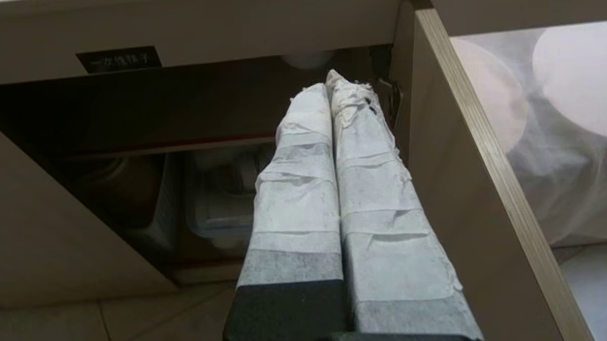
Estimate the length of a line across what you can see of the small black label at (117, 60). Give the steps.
True size ≈ 6.4 cm
Edges: (82, 64), (158, 56)
Apparent size = √((158 − 82)² + (64 − 56)²) = 76 px
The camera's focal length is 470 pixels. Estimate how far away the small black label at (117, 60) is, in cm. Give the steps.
Depth = focal length × true size ÷ apparent size = 470 × 6.4 ÷ 76 = 39.6 cm
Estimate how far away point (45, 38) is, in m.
0.359
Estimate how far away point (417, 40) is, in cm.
34.4
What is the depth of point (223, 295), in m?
1.061
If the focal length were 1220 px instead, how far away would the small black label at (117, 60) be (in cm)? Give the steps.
Depth = focal length × true size ÷ apparent size = 1220 × 6.4 ÷ 76 = 102.7 cm
